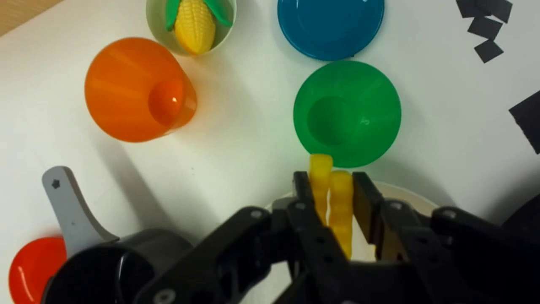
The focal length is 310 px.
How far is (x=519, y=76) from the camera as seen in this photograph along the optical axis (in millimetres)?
286

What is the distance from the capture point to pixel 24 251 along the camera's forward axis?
0.31 metres

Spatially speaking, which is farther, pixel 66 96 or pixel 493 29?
pixel 66 96

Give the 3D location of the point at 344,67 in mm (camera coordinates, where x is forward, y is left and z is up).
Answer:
(224, -53, 62)

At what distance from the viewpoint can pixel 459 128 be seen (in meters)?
0.29

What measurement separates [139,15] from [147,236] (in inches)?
8.37

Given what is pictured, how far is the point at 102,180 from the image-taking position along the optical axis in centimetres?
31.3

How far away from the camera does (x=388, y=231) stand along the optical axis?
0.12 metres

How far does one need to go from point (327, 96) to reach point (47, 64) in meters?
0.28

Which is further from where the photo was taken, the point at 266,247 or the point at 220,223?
the point at 220,223

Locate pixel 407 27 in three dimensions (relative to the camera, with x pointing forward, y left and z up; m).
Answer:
(0.290, -0.127, 0.117)

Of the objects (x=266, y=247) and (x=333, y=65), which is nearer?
(x=266, y=247)

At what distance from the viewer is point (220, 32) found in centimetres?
26.3

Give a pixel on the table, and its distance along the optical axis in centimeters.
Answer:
(236,135), 30.3 centimeters

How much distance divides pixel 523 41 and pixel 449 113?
3.62 inches

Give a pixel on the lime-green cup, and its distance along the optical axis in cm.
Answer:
[348, 111], 27.7 cm

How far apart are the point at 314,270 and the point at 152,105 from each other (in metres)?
0.26

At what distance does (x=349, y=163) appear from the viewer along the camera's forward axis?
236 mm

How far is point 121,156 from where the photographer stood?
31.1 centimetres
